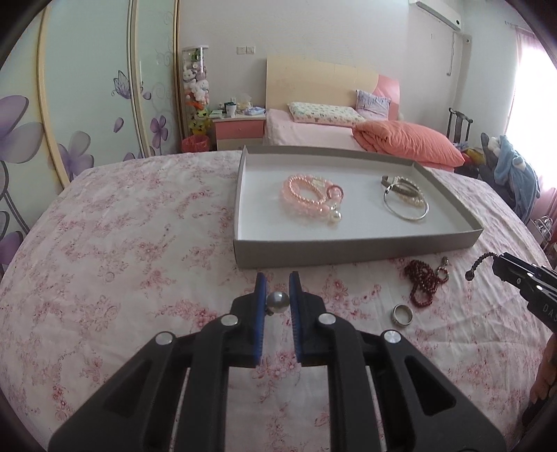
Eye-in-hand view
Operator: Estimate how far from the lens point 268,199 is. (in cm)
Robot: About 26.1 cm.
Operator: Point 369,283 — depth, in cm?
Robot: Approximately 17.6 cm.
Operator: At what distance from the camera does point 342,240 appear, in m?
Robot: 0.167 m, roughly.
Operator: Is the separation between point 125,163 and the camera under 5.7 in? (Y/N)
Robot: N.
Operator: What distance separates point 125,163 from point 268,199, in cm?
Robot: They're about 33.5 cm apart.
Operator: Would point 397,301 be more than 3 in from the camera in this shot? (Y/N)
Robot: Y.
